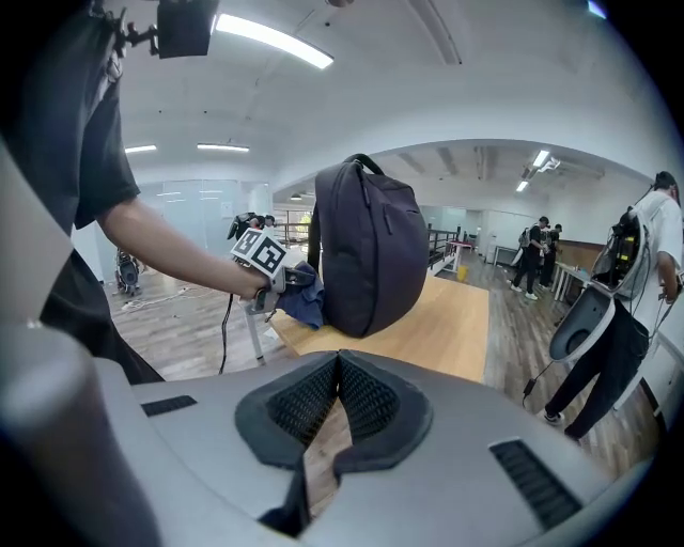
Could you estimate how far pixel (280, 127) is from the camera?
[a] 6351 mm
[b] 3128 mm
[b]
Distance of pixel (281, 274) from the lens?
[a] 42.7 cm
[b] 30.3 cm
[b]
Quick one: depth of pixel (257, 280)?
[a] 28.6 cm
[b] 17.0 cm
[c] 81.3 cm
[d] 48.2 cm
[a]
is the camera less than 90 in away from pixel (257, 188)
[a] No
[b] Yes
[a]
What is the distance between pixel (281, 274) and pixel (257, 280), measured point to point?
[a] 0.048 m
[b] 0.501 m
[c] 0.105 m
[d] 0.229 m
[a]
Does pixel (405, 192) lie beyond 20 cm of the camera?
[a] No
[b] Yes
[b]
